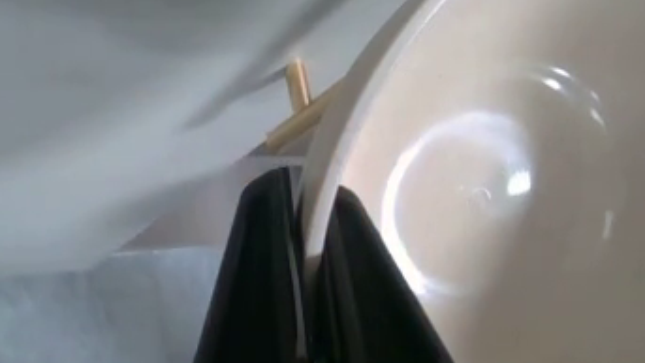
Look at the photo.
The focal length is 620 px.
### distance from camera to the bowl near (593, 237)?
Approximately 206 mm

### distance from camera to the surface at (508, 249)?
Approximately 203 mm

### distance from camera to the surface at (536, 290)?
Approximately 203 mm

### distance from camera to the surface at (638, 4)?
Approximately 180 mm

